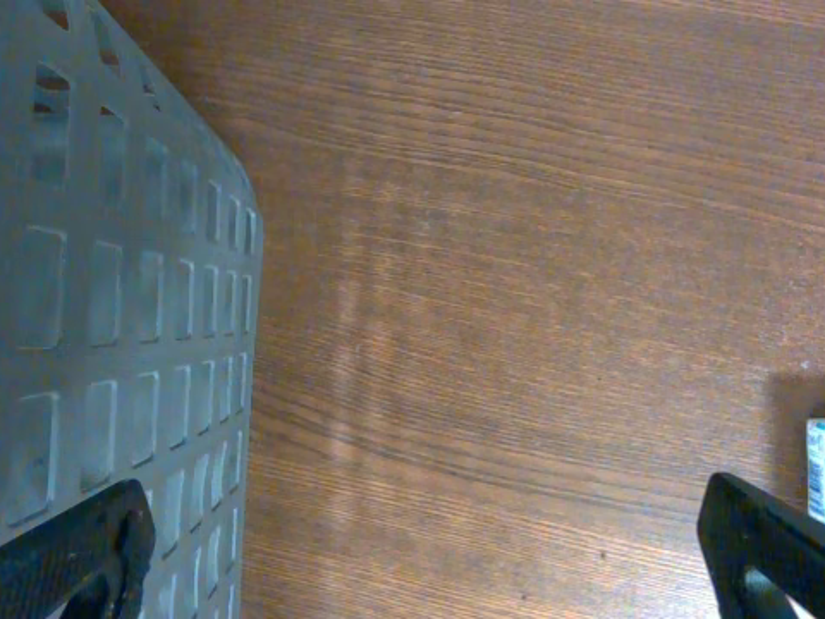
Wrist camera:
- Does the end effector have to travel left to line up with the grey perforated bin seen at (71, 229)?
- yes
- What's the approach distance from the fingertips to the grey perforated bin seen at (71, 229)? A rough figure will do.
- 2 in
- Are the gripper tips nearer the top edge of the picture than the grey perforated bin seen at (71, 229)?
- no
